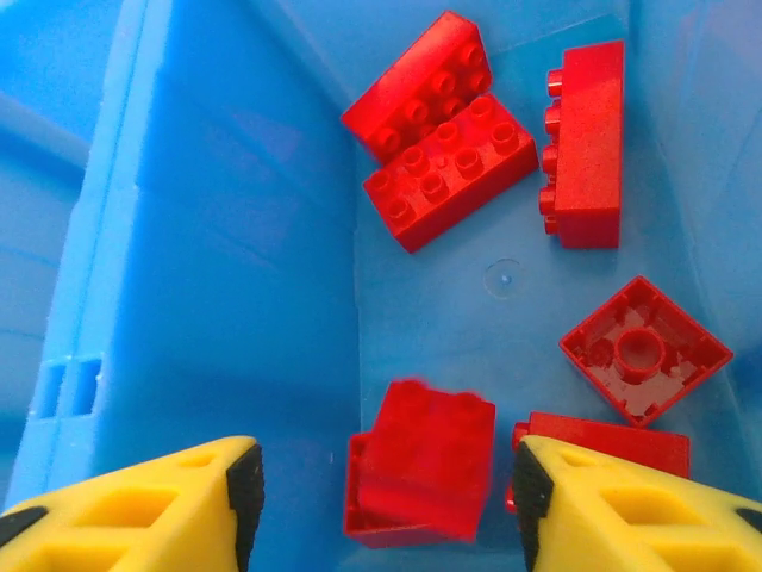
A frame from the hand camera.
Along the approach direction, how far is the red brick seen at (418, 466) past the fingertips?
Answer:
about 30 millimetres
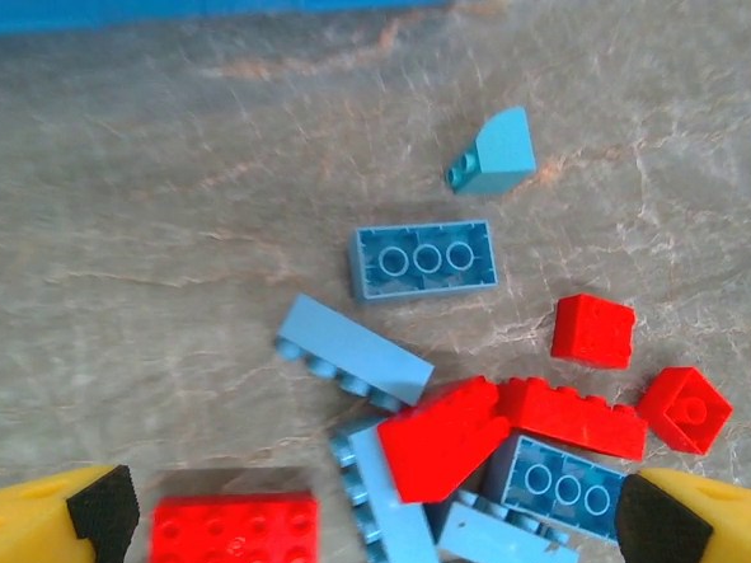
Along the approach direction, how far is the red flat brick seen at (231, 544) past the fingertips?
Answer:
about 62 millimetres
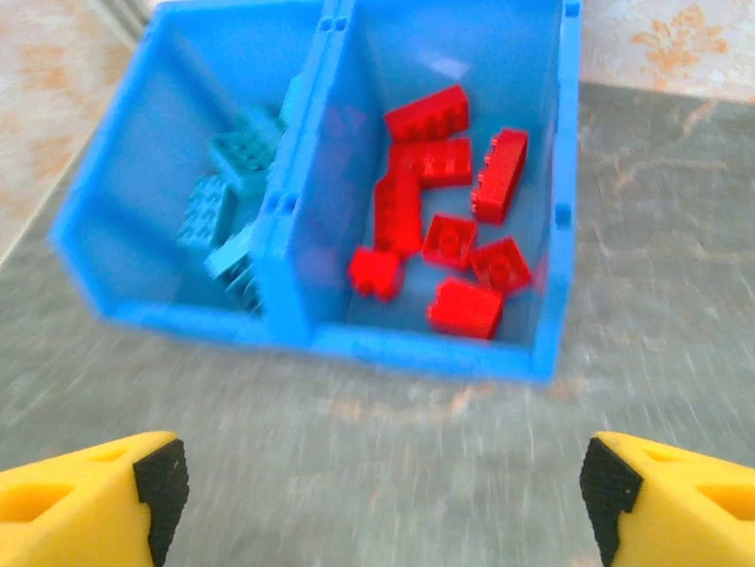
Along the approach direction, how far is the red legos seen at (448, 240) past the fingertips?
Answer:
about 232 millimetres
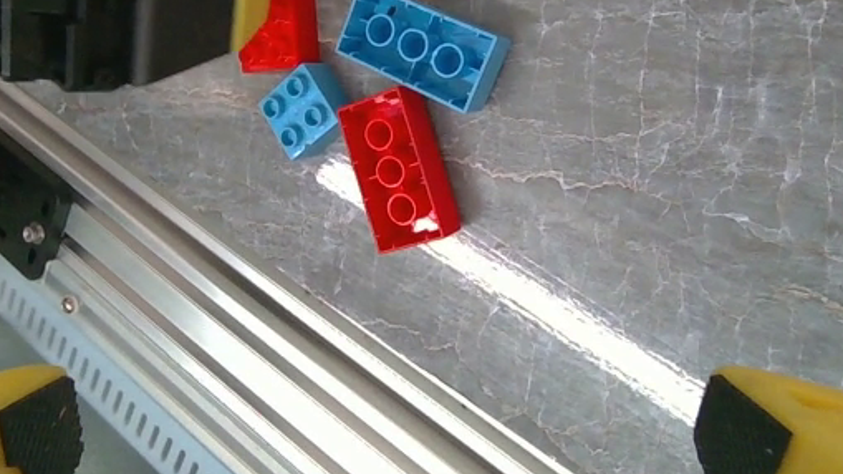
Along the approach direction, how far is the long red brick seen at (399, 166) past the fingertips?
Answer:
about 173 millimetres
